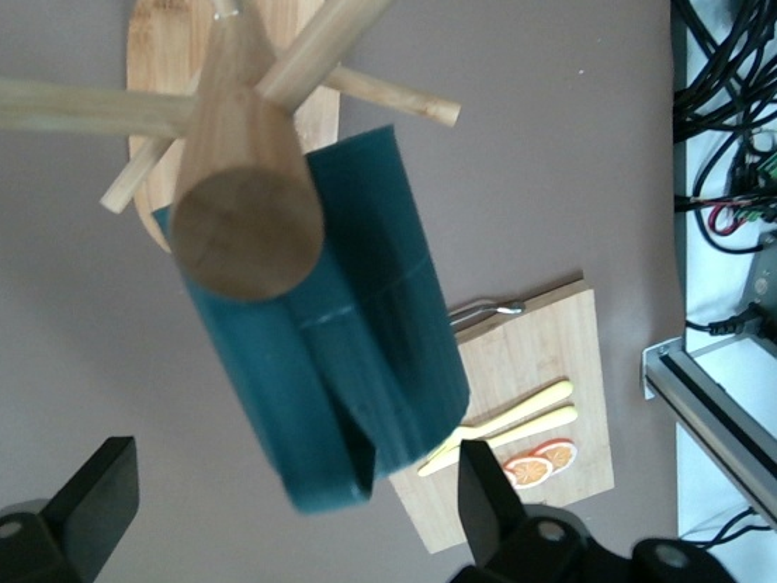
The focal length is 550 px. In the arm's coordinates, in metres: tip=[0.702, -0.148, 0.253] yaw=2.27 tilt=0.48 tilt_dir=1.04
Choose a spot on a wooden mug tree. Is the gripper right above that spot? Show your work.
Wooden mug tree: at (245, 190)
Going straight down, the gripper lands at: (252, 168)
Error right in the picture ≈ -0.006 m
Error up in the picture ≈ 0.105 m, after correcting for the viewing angle (in raw pixels, the point is below the landing spot)
Picture right, in the arm's axes = (cos(yaw), sin(yaw)) = (cos(2.27), sin(2.27)) = (-0.644, 0.765)
Picture up, in the arm's axes = (-sin(yaw), cos(yaw)) = (-0.765, -0.644)
Move = error right * picture right + error up * picture up = -0.006 * (-0.644, 0.765) + 0.105 * (-0.765, -0.644) = (-0.076, -0.072) m
New position = tip + move = (0.702, -0.148) + (-0.076, -0.072) = (0.626, -0.220) m
Length of the move = sqrt((-0.076)^2 + (-0.072)^2) = 0.105 m
Lined up (within 0.02 m)? 0.105 >= 0.02, so no
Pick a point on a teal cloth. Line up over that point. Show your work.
Teal cloth: at (371, 315)
Going straight down, the gripper lands at: (252, 168)
Error right in the picture ≈ 0.019 m
Error up in the picture ≈ 0.063 m, after correcting for the viewing angle (in raw pixels, the point is below the landing spot)
Picture right, in the arm's axes = (cos(yaw), sin(yaw)) = (cos(2.27), sin(2.27)) = (-0.644, 0.765)
Picture up, in the arm's axes = (-sin(yaw), cos(yaw)) = (-0.765, -0.644)
Move = error right * picture right + error up * picture up = 0.019 * (-0.644, 0.765) + 0.063 * (-0.765, -0.644) = (-0.060, -0.026) m
New position = tip + move = (0.702, -0.148) + (-0.060, -0.026) = (0.642, -0.174) m
Length of the move = sqrt((-0.060)^2 + (-0.026)^2) = 0.065 m
Lined up before the move (within 0.02 m)? 0.065 >= 0.02, so no
